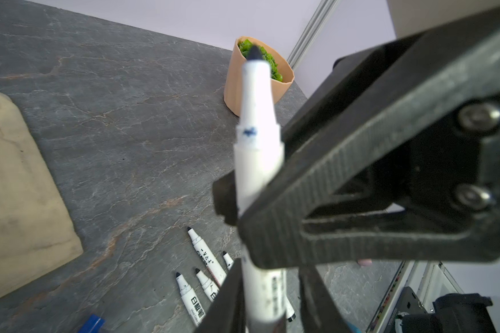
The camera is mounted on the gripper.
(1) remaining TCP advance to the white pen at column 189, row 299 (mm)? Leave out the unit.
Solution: 67
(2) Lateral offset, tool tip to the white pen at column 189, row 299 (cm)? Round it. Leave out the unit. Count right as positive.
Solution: -9
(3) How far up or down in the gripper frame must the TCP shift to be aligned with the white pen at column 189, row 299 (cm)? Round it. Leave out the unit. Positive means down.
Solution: 14
